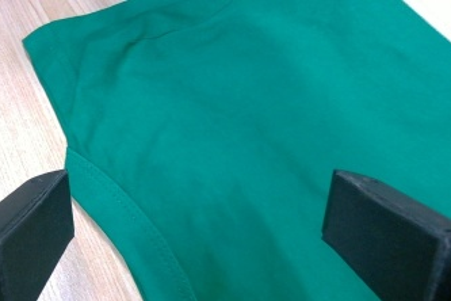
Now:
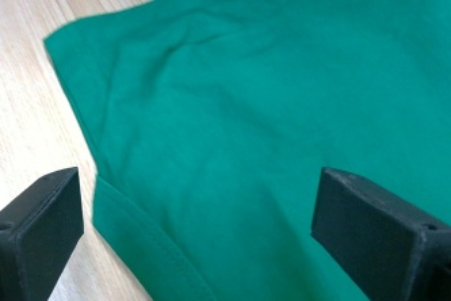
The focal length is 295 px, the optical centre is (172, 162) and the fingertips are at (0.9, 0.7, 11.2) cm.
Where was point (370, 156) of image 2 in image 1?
[295, 124]
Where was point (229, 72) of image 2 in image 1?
[179, 61]
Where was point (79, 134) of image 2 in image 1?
[53, 117]
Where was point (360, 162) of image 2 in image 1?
[287, 128]
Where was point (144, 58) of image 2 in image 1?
[107, 51]
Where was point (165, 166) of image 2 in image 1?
[125, 137]
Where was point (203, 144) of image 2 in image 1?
[157, 119]
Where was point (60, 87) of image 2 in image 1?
[37, 79]
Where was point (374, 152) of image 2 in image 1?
[299, 120]
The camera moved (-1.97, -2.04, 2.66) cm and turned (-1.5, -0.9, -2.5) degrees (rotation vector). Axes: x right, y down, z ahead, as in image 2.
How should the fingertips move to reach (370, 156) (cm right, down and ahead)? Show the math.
In image 1: (295, 124)
Lens distortion: small
Without the rotation = (295, 124) rotated by (1.5, 0.9, 2.5) degrees = (303, 121)
Parallax in x = 303 − 370 = -67 px
Pixels from centre = 303 − 172 = 131 px
Depth = (focal length × move right − pixels from centre × move ahead) / parallax = (295 × (-1.97) − 131 × 2.66) / (-67) = (-581.15 − 348.46) / (-67) = -929.61 / (-67) = 13.9 cm
Right of the camera = (x − centre x) × depth / focal length = (370 − 172) × 13.9 / 295 = 9.3 cm
Down from the camera = (y − centre y) × depth / focal length = (156 − 162) × 13.9 / 295 = -0.3 cm
From the fingertips = (right, down, depth) − fingertips = (9.3, -0.3, 13.9) − (0.9, 0.7, 11.2) = (8.4, -1.0, 2.7) cm
Would closing now pinch that exact spot? no
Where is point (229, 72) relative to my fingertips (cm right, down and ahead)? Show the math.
In image 1: (179, 61)
Lens distortion: small
Without the rotation = (179, 61) rotated by (1.5, 0.9, 2.5) degrees = (188, 53)
Parallax in x = 188 − 229 = -41 px
Pixels from centre = 188 − 172 = 16 px
Depth = (focal length × move right − pixels from centre × move ahead) / parallax = (295 × (-1.97) − 16 × 2.66) / (-41) = (-581.15 − 42.56) / (-41) = -623.71 / (-41) = 15.2 cm
Right of the camera = (x − centre x) × depth / focal length = (229 − 172) × 15.2 / 295 = 2.9 cm
Down from the camera = (y − centre y) × depth / focal length = (72 − 162) × 15.2 / 295 = -4.6 cm
From the fingertips = (right, down, depth) − fingertips = (2.9, -4.6, 15.2) − (0.9, 0.7, 11.2) = (2.0, -5.3, 4.0) cm
Would closing now pinch that exact spot? no
